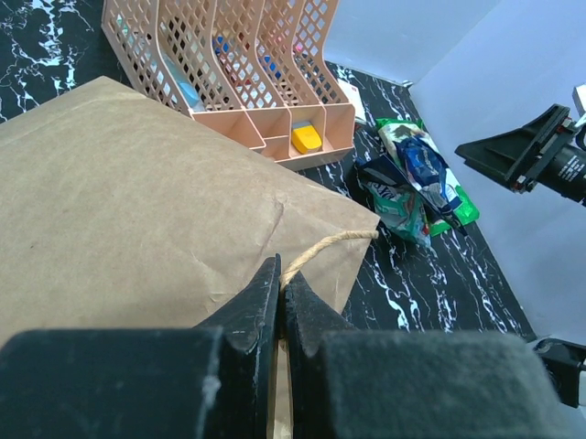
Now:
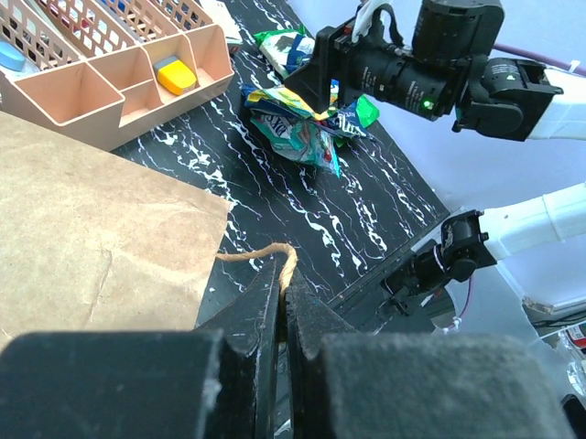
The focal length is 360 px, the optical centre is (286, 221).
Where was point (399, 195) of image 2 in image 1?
[484, 301]
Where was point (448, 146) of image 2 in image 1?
[547, 267]
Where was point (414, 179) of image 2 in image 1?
[502, 290]
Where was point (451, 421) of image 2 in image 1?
on the gripper
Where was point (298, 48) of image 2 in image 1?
[413, 138]
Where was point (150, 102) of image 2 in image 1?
[278, 154]
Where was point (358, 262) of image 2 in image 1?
hidden
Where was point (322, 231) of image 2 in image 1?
[399, 312]
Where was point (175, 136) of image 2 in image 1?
hidden
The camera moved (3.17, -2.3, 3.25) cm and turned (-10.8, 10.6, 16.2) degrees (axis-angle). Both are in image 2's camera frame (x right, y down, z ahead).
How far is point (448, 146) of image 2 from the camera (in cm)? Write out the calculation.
Same point in image 1: (547, 267)
Lens distortion: small
With the camera's turn undone = (547, 267) rotated by (10.8, -10.6, -16.2) degrees = (452, 140)
Shift in y = 140 - 146 = -6 px, too small to triangulate
Estimated depth ≈ 80.9 cm
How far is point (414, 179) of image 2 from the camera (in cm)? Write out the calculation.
Same point in image 1: (502, 290)
Lens distortion: small
With the camera's turn undone = (502, 290) rotated by (10.8, -10.6, -16.2) degrees = (420, 171)
Shift in y = 171 - 179 = -8 px, too small to triangulate
Estimated depth ≈ 80.1 cm
